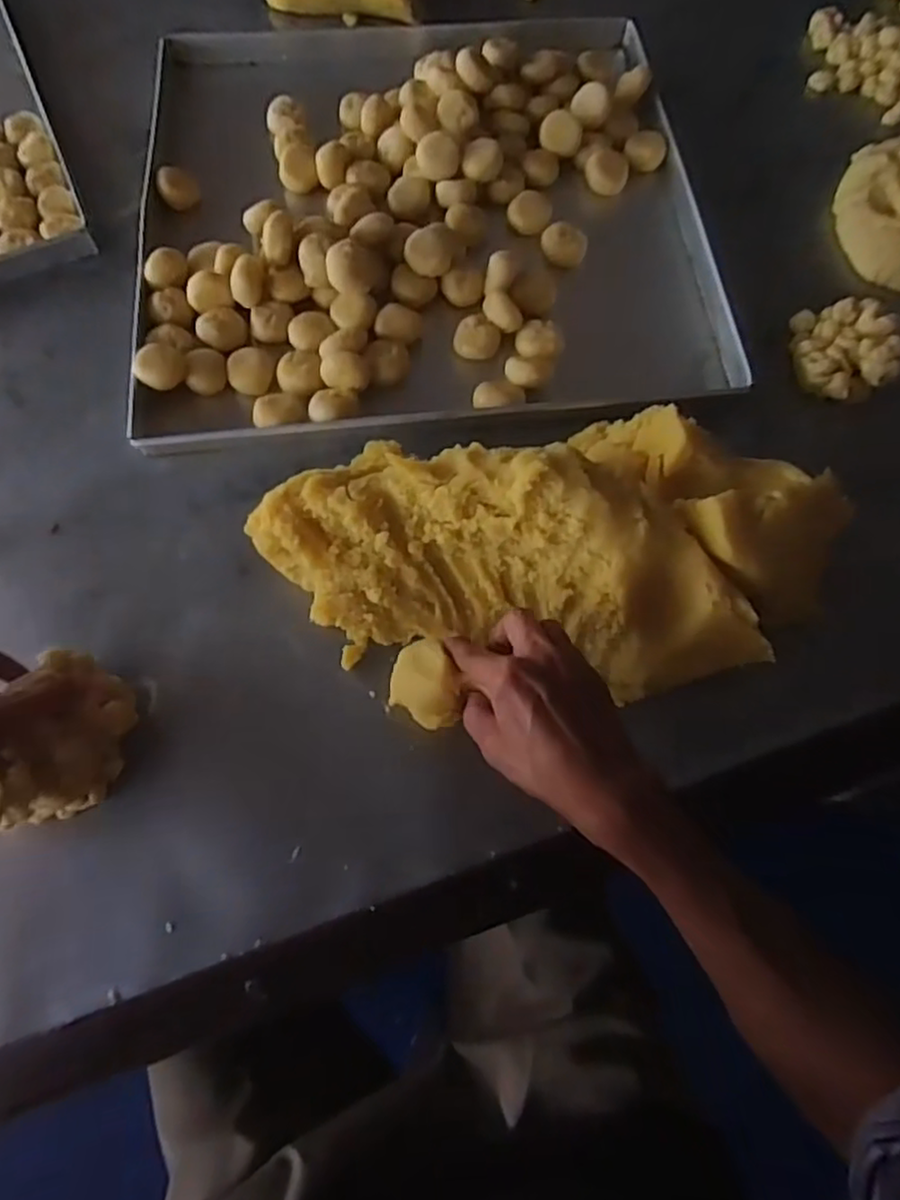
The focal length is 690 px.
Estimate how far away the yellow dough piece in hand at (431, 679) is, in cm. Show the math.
Edge pixels: (426, 638), (426, 730)
True size ≈ 6.1 cm
Apparent size = 730 - 638 = 92 px
Depth = focal length × true size / apparent size = 690 × 6.1 / 92 = 45.8 cm
